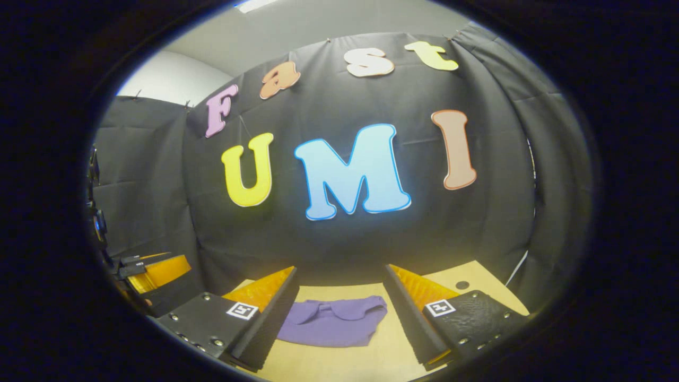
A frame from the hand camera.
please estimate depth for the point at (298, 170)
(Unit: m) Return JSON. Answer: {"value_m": 0.600}
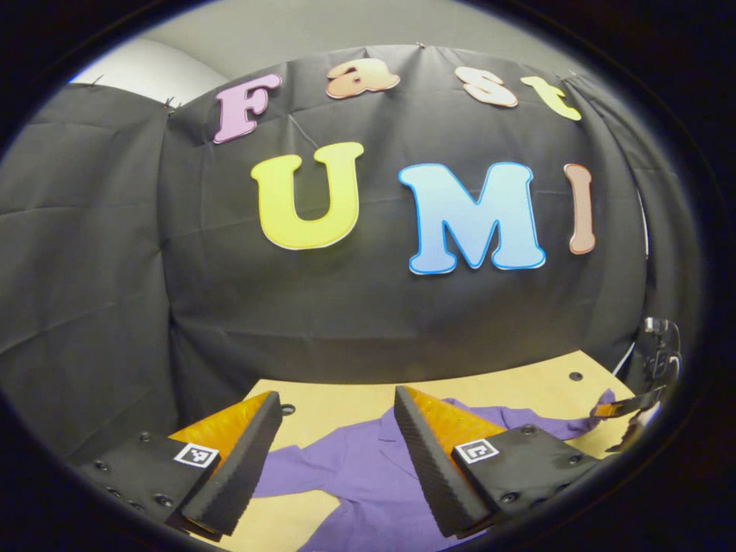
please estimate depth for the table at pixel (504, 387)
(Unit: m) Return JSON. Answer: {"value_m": 0.565}
